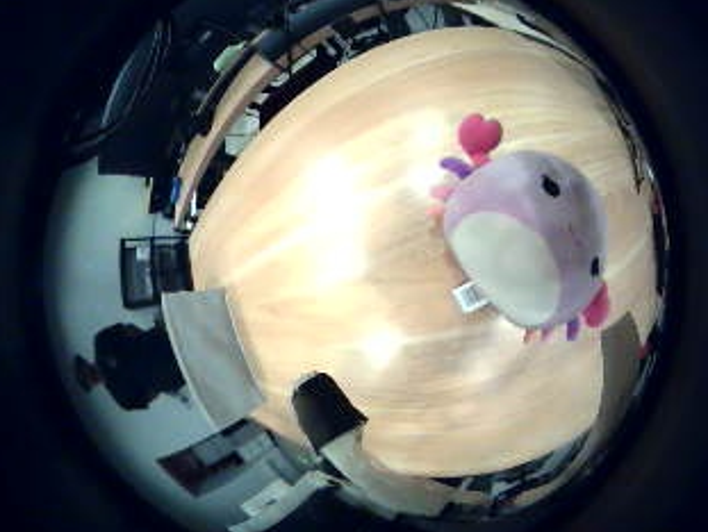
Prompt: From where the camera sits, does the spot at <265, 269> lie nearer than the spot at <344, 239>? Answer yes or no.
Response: No

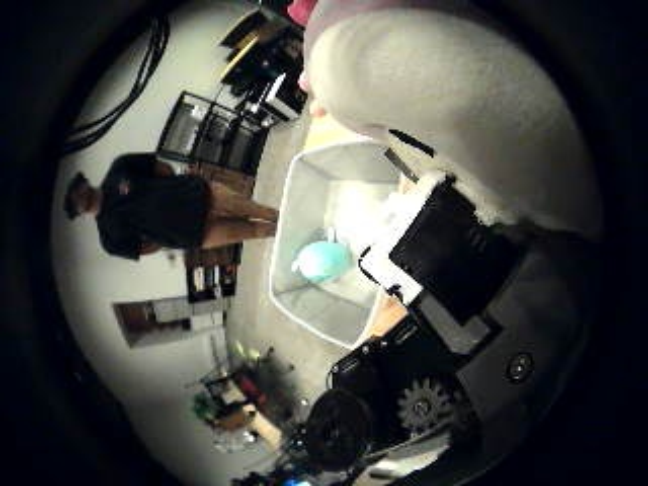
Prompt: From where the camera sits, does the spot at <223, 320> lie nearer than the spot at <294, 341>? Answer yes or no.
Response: No

